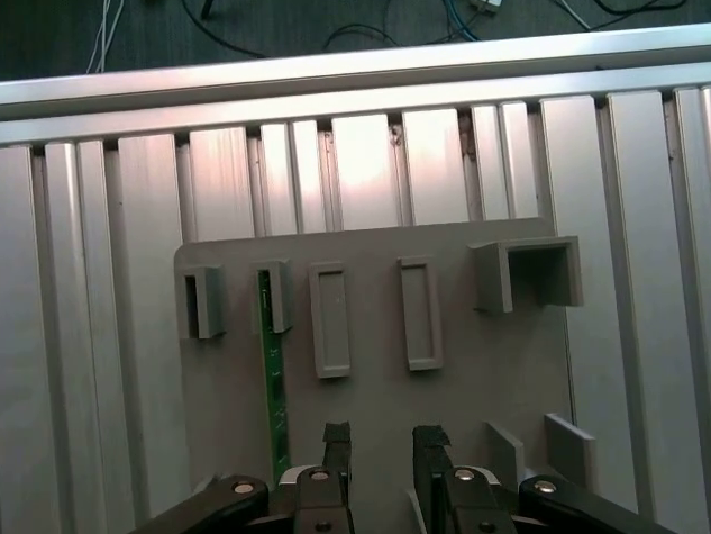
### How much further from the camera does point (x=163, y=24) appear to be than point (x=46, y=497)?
roughly 0.859 m

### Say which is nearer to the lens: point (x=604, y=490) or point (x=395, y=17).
point (x=604, y=490)

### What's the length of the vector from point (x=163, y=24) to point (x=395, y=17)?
roughly 0.575 m

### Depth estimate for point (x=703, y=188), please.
roughly 0.254 m

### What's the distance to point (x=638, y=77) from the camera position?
roughly 0.255 m

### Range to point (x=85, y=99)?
roughly 0.245 m

